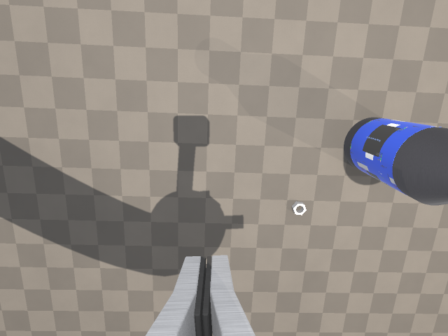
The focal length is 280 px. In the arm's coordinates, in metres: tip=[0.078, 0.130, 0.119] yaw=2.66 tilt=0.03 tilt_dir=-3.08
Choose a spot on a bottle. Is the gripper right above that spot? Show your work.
Bottle: pixel (402, 156)
Where the gripper would land: (211, 172)
Error right in the picture ≈ 0.143 m
Error up in the picture ≈ 0.033 m
Picture right, in the arm's axes = (cos(yaw), sin(yaw)) = (cos(2.66), sin(2.66)) = (-0.886, 0.463)
Picture up, in the arm's axes = (-sin(yaw), cos(yaw)) = (-0.463, -0.886)
Move = error right × picture right + error up × picture up = 0.143 × (-0.886, 0.463) + 0.033 × (-0.463, -0.886) = (-0.142, 0.037) m
Target = tip + move = (0.078, 0.130) + (-0.142, 0.037) = (-0.064, 0.167) m
Distance to move = √((-0.142)² + 0.037²) = 0.147 m
Lined up (within 0.02 m)? 0.147 ≥ 0.02, so no
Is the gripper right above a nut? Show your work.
Nut: pixel (301, 210)
Where the gripper would land: (211, 172)
Error right in the picture ≈ 0.098 m
Error up in the picture ≈ -0.047 m
Picture right, in the arm's axes = (cos(yaw), sin(yaw)) = (cos(2.66), sin(2.66)) = (-0.886, 0.463)
Picture up, in the arm's axes = (-sin(yaw), cos(yaw)) = (-0.463, -0.886)
Move = error right × picture right + error up × picture up = 0.098 × (-0.886, 0.463) + (-0.047) × (-0.463, -0.886) = (-0.065, 0.087) m
Target = tip + move = (0.078, 0.130) + (-0.065, 0.087) = (0.013, 0.217) m
Distance to move = √((-0.065)² + 0.087²) = 0.109 m
Lined up (within 0.02 m)? 0.109 ≥ 0.02, so no
